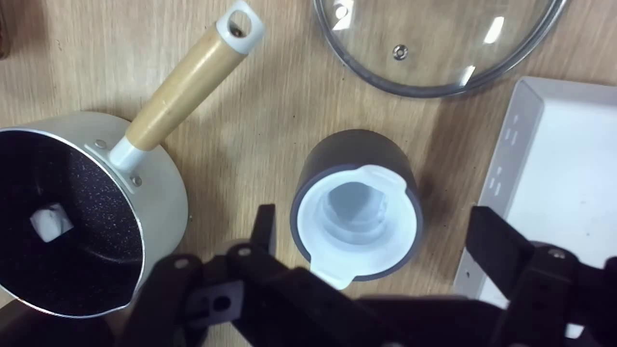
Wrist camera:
Estimate how far the lid @ (438, 48) lies from the point at (370, 58) in the physical scene. In centimeters, please. Number only.

5.2

Could you estimate how far the point at (115, 161) is from the camera (centimeters)? Number only.

25.5

Give me the range from the camera to the lid @ (438, 48). In centimeters, please. Number only.

27.1

Quick one: the white box @ (569, 178) or the point at (334, 42), which is farther out from the camera?

point at (334, 42)

distance camera the point at (590, 58)
In centimeters, please. Number only.

26.1

